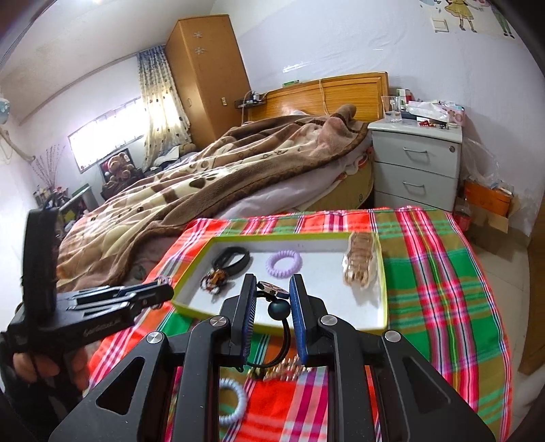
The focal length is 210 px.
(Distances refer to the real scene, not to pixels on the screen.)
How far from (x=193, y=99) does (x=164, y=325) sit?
2212 millimetres

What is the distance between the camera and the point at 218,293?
0.950ft

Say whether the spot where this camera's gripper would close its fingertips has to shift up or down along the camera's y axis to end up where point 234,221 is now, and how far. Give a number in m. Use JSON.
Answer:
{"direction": "up", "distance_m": 0.050}

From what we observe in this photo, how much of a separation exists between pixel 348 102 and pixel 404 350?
4.470 ft

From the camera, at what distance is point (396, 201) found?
78.8cm

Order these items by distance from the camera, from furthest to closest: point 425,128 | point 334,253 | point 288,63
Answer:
point 288,63, point 425,128, point 334,253

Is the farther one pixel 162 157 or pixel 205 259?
pixel 162 157

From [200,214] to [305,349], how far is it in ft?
1.84

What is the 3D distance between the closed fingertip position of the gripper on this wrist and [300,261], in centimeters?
18.0

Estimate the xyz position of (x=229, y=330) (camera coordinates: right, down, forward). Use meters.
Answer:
(-0.016, 0.040, 0.074)

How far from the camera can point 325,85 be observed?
112.1 cm

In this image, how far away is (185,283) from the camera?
0.30m

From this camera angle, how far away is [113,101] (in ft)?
5.34

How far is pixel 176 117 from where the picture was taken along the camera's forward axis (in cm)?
212.0

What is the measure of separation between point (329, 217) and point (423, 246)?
174mm

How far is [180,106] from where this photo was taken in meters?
2.07

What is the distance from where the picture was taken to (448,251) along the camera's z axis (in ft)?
0.75

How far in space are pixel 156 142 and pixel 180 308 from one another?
2.50m

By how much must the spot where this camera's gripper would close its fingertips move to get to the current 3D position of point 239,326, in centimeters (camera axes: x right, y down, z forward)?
(-1.3, 0.2, -5.4)

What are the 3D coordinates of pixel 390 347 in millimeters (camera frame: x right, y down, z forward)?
(42, 43, 57)

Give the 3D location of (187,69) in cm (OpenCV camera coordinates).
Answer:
(-83.2, -159.5, 152.4)

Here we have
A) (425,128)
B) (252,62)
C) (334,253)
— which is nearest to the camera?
(334,253)

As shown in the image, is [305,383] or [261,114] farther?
[261,114]

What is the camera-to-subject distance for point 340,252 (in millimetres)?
298

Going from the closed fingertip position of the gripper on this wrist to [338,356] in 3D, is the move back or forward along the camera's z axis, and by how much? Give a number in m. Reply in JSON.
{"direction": "back", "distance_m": 0.072}

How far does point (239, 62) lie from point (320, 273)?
7.495 feet

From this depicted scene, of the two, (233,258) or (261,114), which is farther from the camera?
(261,114)
